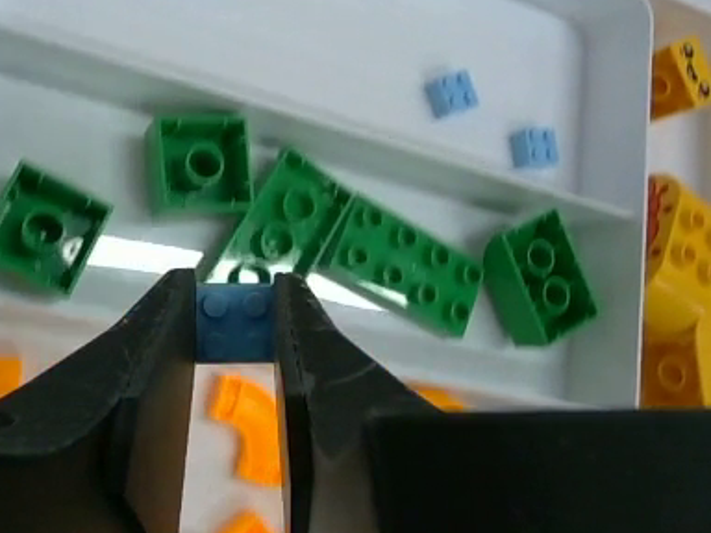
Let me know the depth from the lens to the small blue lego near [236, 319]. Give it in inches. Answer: 5.7 inches
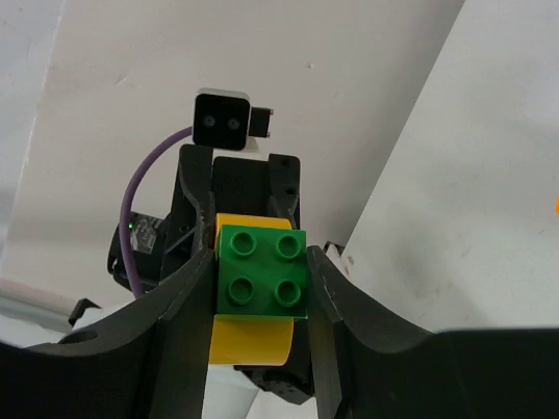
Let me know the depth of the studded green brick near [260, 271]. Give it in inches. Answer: 5.6 inches
